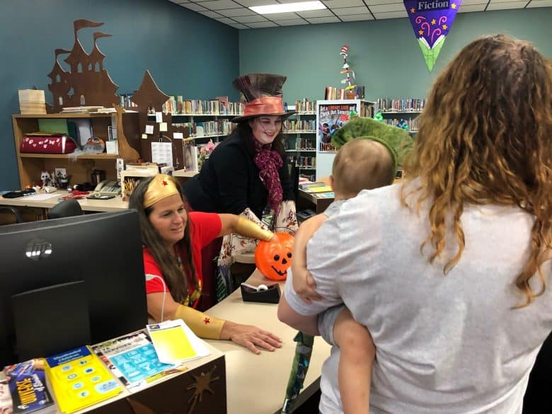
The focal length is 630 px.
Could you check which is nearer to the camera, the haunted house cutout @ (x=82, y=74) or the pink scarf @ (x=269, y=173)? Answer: the pink scarf
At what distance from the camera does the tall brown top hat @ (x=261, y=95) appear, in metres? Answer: 3.030 m
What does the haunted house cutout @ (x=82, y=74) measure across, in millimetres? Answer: 621 mm
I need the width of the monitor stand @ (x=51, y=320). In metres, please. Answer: 0.215 m
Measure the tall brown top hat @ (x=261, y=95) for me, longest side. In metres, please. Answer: 0.331 m
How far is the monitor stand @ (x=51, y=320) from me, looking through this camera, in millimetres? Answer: 1573 mm
